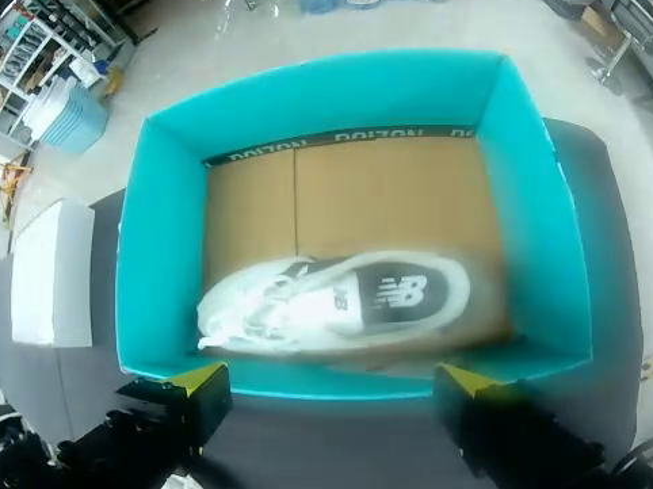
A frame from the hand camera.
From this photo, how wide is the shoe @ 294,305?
3.1 in
